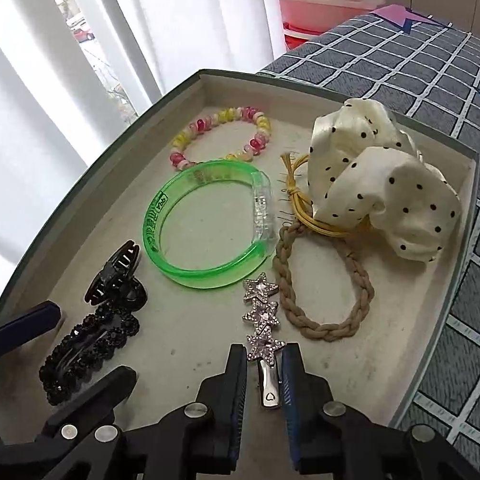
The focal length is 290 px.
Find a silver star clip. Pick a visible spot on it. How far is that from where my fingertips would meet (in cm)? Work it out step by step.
Where the fingertips would meet: pixel (264, 361), depth ~ 12.9 cm
Silver star clip: pixel (257, 289), depth ~ 14.1 cm
Ahead = object depth - fingertip depth = 14.1 - 12.9 = 1.2 cm
Right of the fingertips ~ -0.3 cm
Down from the fingertips ~ -3.2 cm
Distance = sqrt(ahead**2 + right**2 + down**2) = sqrt(1.2**2 + (-0.3)**2 + (-3.2)**2) = 3.4 cm
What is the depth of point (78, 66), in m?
0.325
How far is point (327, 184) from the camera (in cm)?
12.5
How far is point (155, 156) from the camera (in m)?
0.196
